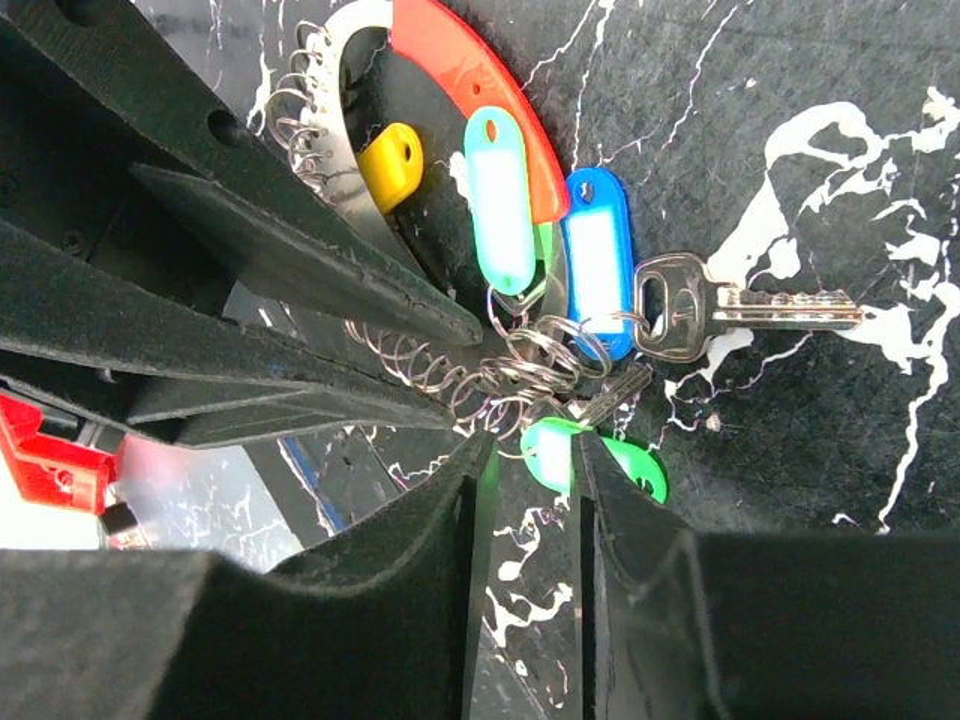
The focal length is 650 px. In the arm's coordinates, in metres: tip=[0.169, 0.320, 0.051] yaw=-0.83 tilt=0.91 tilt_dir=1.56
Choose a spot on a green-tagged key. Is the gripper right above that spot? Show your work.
Green-tagged key: pixel (494, 135)
Where the gripper would land: (620, 404)
Error right in the picture ≈ -0.036 m
Error up in the picture ≈ 0.068 m
Picture right, in the arm's axes = (cos(yaw), sin(yaw)) = (cos(-0.83), sin(-0.83)) = (0.675, -0.738)
Picture up, in the arm's axes = (-sin(yaw), cos(yaw)) = (0.738, 0.675)
Move = error right × picture right + error up × picture up = -0.036 × (0.675, -0.738) + 0.068 × (0.738, 0.675) = (0.026, 0.072) m
Goal = tip + move = (0.169, 0.320) + (0.026, 0.072) = (0.195, 0.392) m
Length of the move = √(0.026² + 0.072²) = 0.077 m
Lined up (within 0.02 m)? 0.077 ≥ 0.02, so no
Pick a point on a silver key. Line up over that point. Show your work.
Silver key: pixel (710, 306)
Where the gripper would land: (620, 404)
Error right in the picture ≈ 0.026 m
Error up in the picture ≈ 0.031 m
Picture right, in the arm's axes = (cos(yaw), sin(yaw)) = (cos(-0.83), sin(-0.83)) = (0.675, -0.738)
Picture up, in the arm's axes = (-sin(yaw), cos(yaw)) = (0.738, 0.675)
Move = error right × picture right + error up × picture up = 0.026 × (0.675, -0.738) + 0.031 × (0.738, 0.675) = (0.040, 0.002) m
Goal = tip + move = (0.169, 0.320) + (0.040, 0.002) = (0.209, 0.322) m
Length of the move = √(0.040² + 0.002²) = 0.040 m
Already lined up (within 0.02 m)? 0.040 ≥ 0.02, so no
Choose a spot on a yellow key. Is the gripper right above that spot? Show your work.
Yellow key: pixel (392, 164)
Where the gripper would land: (620, 404)
Error right in the picture ≈ -0.090 m
Error up in the picture ≈ 0.062 m
Picture right, in the arm's axes = (cos(yaw), sin(yaw)) = (cos(-0.83), sin(-0.83)) = (0.675, -0.738)
Picture up, in the arm's axes = (-sin(yaw), cos(yaw)) = (0.738, 0.675)
Move = error right × picture right + error up × picture up = -0.090 × (0.675, -0.738) + 0.062 × (0.738, 0.675) = (-0.015, 0.108) m
Goal = tip + move = (0.169, 0.320) + (-0.015, 0.108) = (0.154, 0.428) m
Length of the move = √((-0.015)² + 0.108²) = 0.109 m
Lined up (within 0.02 m)? 0.109 ≥ 0.02, so no
